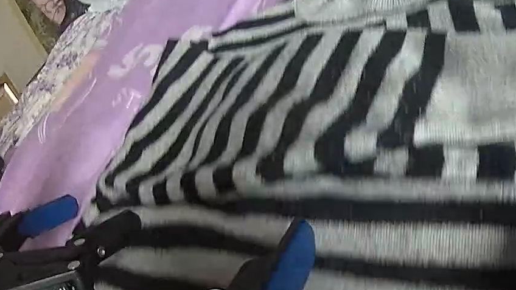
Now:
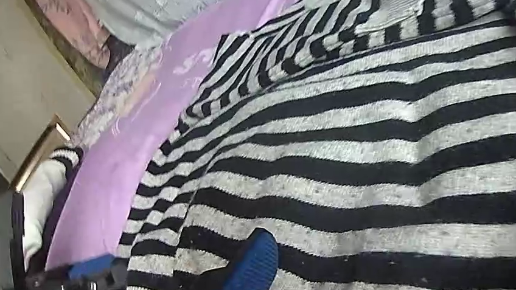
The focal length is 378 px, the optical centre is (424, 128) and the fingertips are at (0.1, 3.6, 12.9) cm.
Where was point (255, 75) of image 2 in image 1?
[208, 157]
